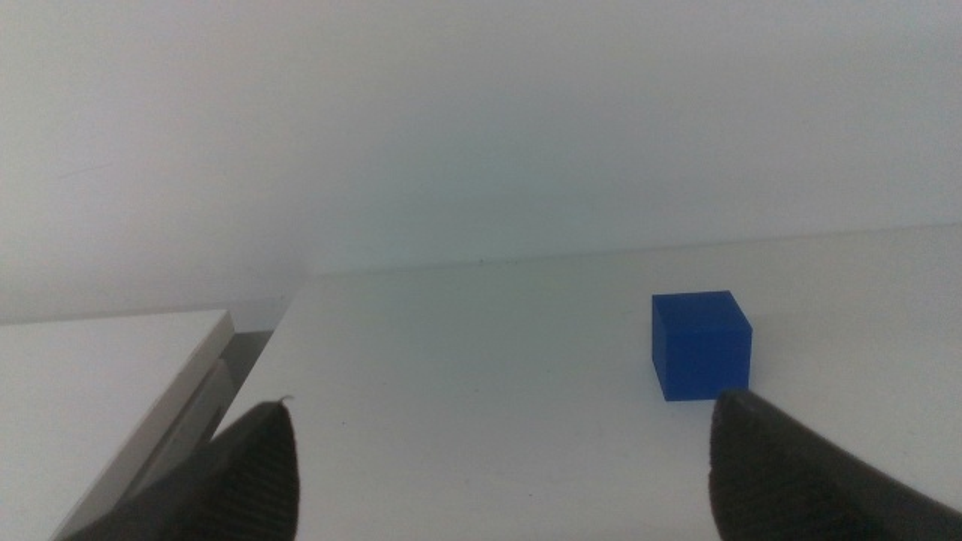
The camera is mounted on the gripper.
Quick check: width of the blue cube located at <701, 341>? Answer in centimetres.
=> 5.5 cm
